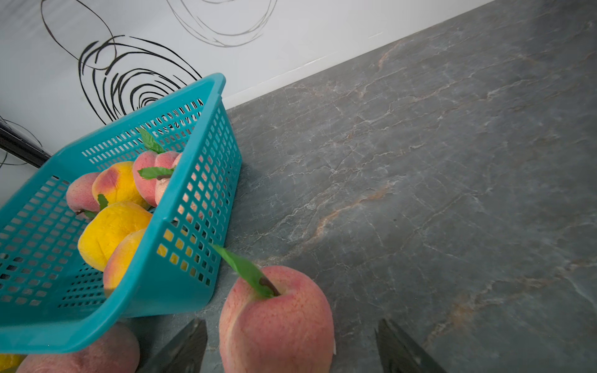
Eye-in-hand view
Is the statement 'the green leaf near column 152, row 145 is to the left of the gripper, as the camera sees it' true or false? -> True.
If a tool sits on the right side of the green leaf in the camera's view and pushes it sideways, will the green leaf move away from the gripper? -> Yes.
